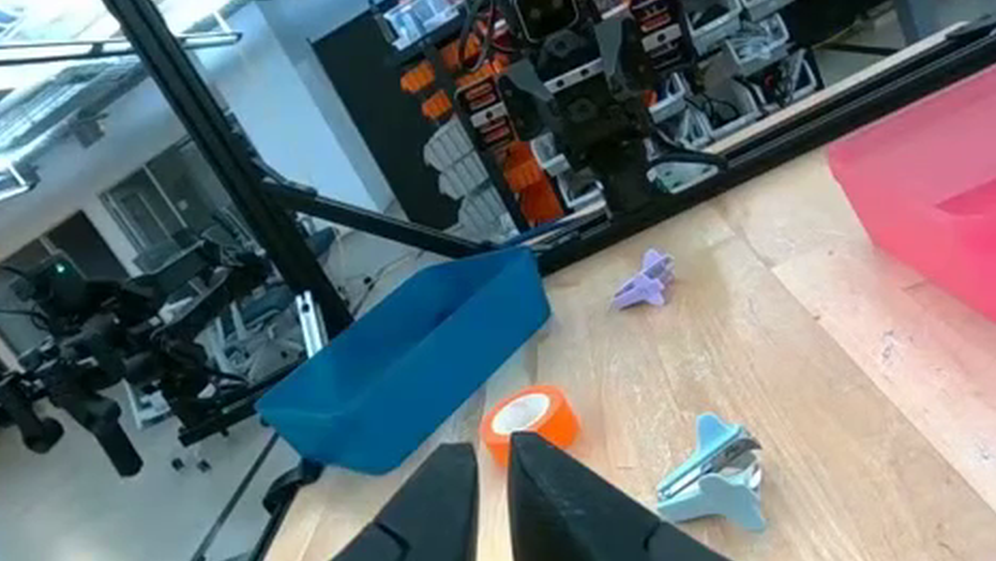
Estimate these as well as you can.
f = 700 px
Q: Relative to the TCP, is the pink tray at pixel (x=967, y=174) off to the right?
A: yes
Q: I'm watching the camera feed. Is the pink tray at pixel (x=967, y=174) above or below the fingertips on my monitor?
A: above
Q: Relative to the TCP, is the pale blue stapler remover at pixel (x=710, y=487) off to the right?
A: yes
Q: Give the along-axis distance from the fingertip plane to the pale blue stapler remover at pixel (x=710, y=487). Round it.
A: approximately 0.15 m
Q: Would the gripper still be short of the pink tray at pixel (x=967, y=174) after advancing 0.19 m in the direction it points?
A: yes
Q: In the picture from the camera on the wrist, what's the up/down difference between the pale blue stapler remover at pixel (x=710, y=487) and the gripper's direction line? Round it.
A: down 0.10 m
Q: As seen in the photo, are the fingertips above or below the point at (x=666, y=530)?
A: above
